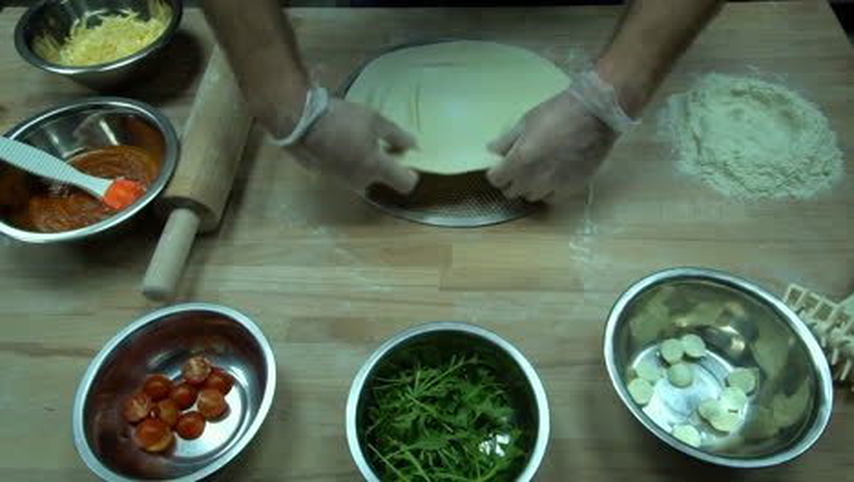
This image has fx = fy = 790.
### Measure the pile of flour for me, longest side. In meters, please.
0.232

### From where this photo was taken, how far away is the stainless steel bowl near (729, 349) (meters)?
0.863

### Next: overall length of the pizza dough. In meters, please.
0.274

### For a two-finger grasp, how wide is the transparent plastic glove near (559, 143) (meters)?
0.100

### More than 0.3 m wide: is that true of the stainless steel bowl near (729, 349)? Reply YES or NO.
NO

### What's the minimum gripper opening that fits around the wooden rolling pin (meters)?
0.067

